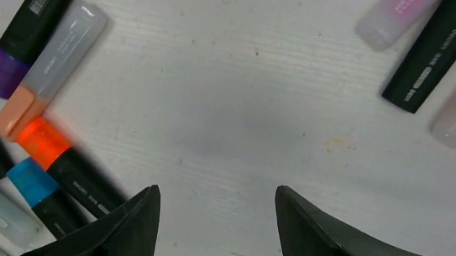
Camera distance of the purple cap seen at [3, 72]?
About 230 mm
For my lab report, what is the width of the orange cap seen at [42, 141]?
About 32 mm
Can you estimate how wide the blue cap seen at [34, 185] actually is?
About 32 mm
